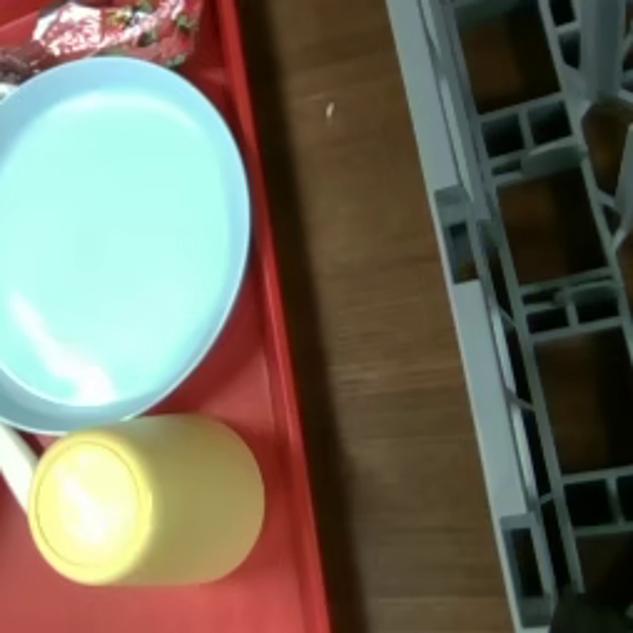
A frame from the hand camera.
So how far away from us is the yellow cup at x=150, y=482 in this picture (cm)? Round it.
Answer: 29 centimeters
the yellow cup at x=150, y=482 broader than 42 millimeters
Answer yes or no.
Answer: yes
